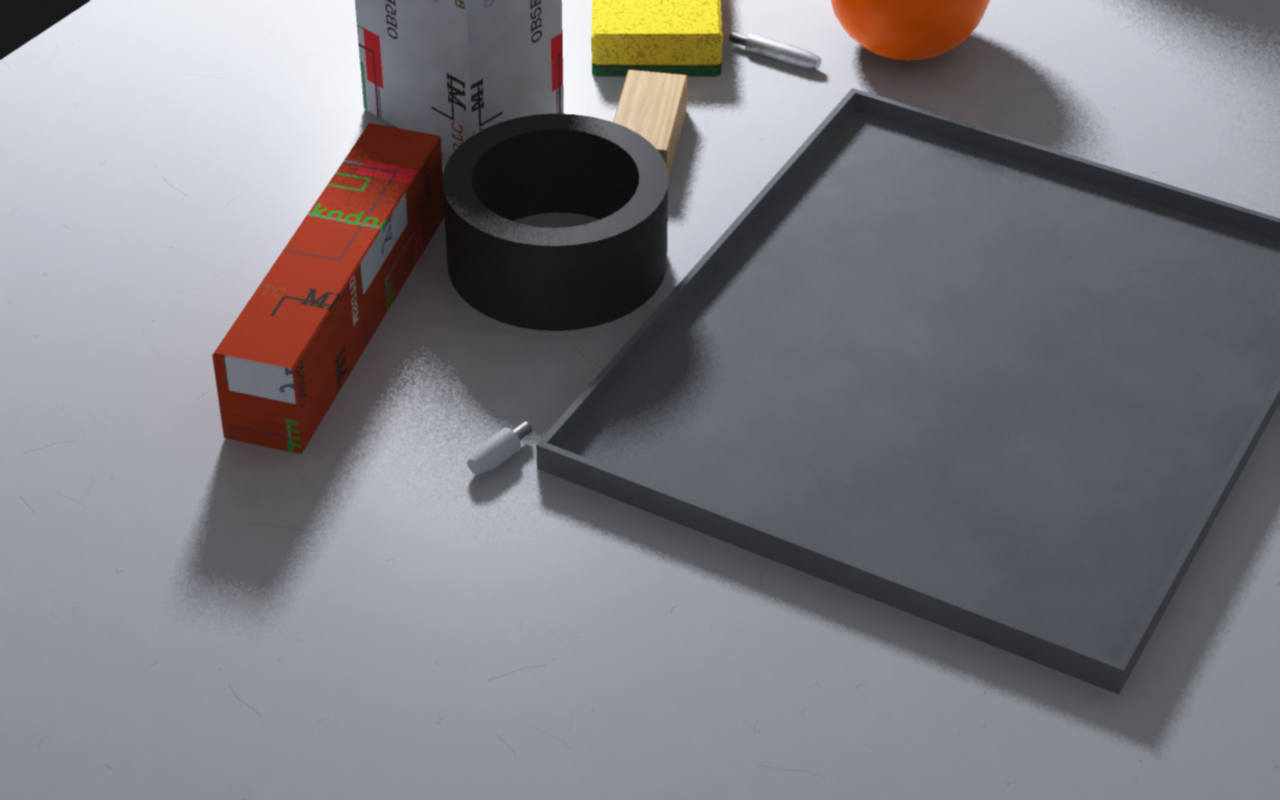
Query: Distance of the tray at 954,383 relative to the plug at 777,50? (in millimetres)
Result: approx. 266mm
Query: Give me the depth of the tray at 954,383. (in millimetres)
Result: approx. 1071mm
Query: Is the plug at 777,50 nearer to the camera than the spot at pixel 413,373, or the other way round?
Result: the spot at pixel 413,373
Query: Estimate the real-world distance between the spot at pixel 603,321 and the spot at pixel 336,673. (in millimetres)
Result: approx. 236mm
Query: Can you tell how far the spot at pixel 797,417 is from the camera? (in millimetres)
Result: approx. 1053mm
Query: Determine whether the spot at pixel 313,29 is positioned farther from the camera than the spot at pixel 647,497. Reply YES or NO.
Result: YES
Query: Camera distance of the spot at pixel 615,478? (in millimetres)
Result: approx. 1010mm
